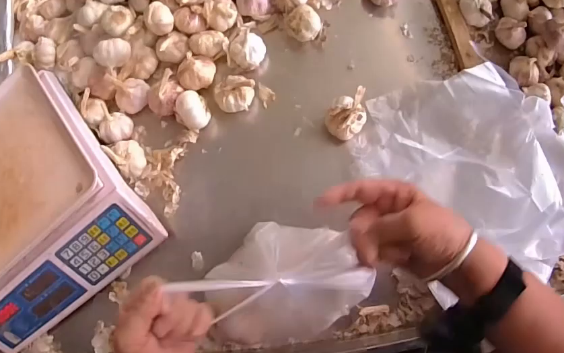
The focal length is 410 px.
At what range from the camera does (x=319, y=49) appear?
0.594 m

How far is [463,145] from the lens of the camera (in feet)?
1.678

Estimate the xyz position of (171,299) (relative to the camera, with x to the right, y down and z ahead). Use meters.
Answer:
(-0.091, 0.105, 0.332)

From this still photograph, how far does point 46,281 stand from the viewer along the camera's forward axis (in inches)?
18.55

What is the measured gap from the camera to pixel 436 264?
0.326 meters

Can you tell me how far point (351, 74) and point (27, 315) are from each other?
1.879 feet

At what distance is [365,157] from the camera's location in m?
0.535

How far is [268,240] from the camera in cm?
40.5

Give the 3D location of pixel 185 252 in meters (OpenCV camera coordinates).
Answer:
(-0.129, 0.103, 0.541)

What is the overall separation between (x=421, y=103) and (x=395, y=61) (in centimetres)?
8.3

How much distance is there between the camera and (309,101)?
0.566m

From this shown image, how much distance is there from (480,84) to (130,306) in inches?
19.39

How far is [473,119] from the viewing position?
501mm

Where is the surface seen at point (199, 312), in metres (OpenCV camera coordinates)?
(-0.070, 0.122, 0.351)

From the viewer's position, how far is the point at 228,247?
1.749ft

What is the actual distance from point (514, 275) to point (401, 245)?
112 millimetres
